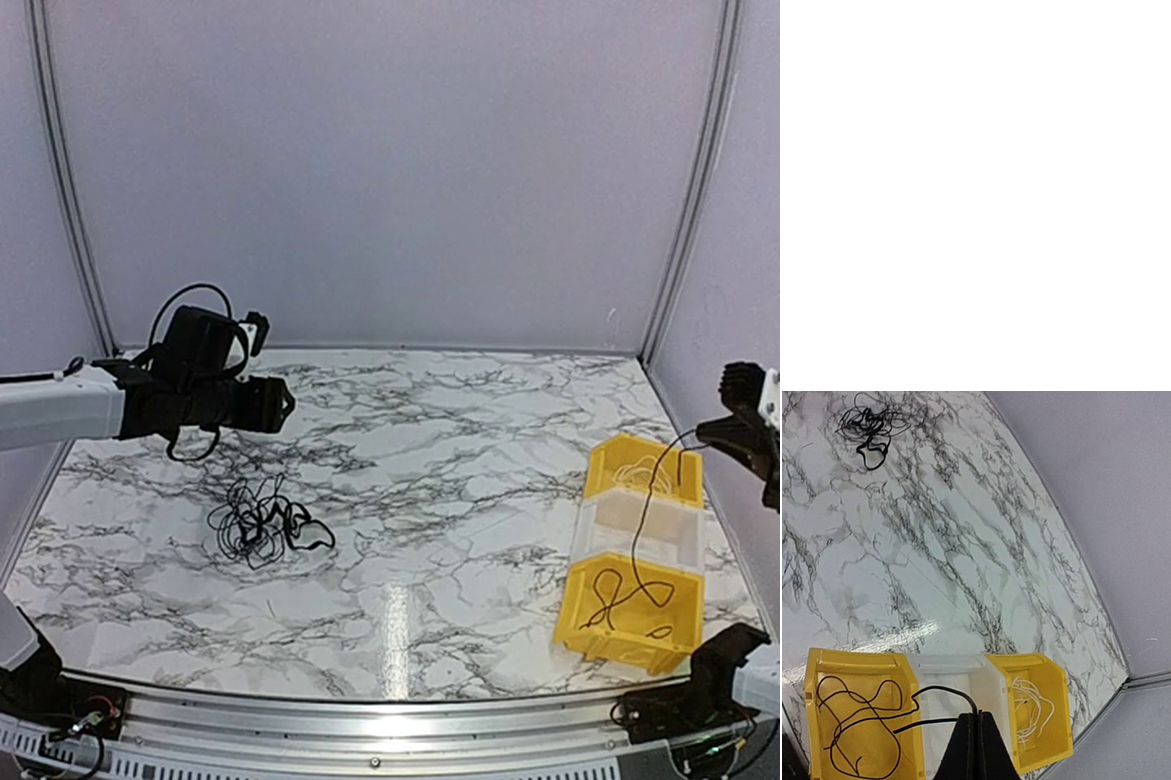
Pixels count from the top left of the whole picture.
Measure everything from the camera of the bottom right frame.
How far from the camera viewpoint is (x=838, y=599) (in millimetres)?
346

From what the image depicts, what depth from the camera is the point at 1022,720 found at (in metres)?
0.42

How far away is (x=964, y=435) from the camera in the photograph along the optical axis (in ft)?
2.06

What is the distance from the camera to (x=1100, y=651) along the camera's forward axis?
60.8 centimetres

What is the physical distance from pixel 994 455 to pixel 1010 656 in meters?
0.50

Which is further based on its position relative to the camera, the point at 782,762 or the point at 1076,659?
the point at 1076,659

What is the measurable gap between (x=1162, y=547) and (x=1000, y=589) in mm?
406

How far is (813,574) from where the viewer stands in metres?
0.34

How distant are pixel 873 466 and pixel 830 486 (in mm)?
97

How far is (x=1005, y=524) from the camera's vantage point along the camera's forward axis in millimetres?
578

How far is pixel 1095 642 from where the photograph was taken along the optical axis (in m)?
0.61

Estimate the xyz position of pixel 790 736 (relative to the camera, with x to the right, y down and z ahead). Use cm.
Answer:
(-22.5, 18.5, 25.3)

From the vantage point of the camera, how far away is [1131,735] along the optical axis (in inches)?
18.16

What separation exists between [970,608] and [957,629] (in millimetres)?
45

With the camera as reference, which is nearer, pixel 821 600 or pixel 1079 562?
pixel 821 600

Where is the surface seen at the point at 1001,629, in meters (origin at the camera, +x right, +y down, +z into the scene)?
(0.042, 0.074, 0.475)

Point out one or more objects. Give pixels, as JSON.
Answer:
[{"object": "thin white cable", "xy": [1032, 702]}]

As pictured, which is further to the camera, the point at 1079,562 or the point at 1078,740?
the point at 1079,562
